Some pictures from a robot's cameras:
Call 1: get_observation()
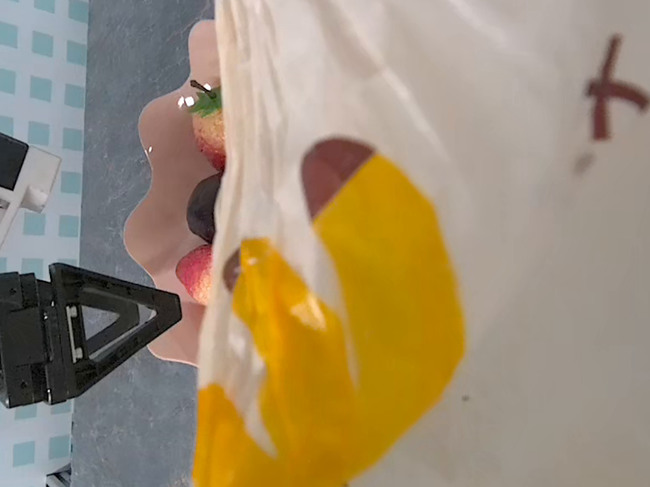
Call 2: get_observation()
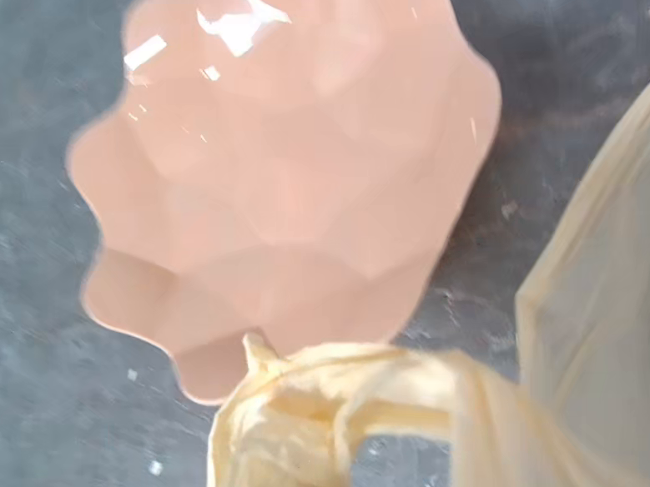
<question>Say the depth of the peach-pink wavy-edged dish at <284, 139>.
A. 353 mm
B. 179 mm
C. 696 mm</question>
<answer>A.</answer>
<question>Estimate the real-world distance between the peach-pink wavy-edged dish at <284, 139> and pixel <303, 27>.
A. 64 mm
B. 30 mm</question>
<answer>A.</answer>
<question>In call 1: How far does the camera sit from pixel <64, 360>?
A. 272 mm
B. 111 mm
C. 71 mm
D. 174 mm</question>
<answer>A.</answer>
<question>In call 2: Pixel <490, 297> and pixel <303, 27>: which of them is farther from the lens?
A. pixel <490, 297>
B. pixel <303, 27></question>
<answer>B.</answer>
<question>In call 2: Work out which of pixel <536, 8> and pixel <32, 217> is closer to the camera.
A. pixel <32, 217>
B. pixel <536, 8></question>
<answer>B.</answer>
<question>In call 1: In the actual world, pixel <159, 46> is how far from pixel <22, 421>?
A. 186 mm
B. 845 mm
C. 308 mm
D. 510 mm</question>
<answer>D.</answer>
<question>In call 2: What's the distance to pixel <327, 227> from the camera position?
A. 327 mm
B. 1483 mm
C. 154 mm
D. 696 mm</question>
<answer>A.</answer>
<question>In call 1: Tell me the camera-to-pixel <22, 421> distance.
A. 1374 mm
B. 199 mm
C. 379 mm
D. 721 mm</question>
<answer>D.</answer>
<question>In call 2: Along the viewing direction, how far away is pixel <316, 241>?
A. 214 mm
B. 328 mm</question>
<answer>B.</answer>
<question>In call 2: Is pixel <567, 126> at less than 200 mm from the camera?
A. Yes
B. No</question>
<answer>B.</answer>
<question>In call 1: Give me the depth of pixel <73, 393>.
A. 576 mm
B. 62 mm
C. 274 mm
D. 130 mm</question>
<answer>C.</answer>
